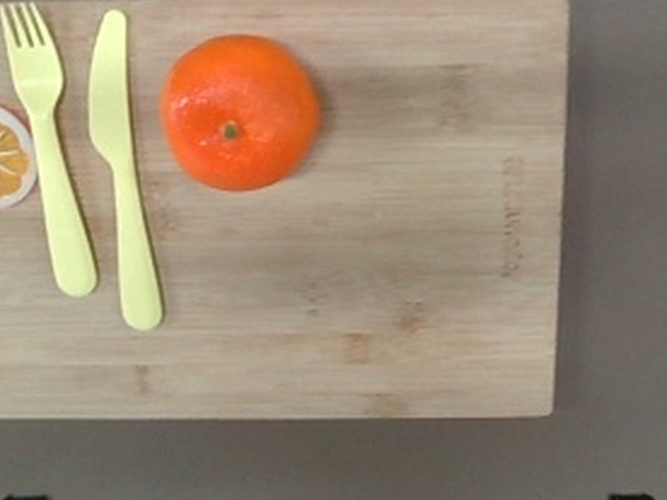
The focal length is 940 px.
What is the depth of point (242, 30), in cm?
47.5
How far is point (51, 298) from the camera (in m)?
0.514
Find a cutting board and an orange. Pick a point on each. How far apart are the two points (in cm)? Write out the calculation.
Cutting board: at (370, 286), depth ≈ 51.2 cm
Orange: at (235, 105), depth ≈ 43.1 cm
Offset in the image plane ≈ 11.2 cm
Depth offset = 51.2 - 43.1 = 8.1 cm
Total distance = sqrt(offset in the image plane^2 + depth offset^2) = sqrt(11.2^2 + 8.1^2) = 13.8 cm
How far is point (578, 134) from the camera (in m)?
0.502
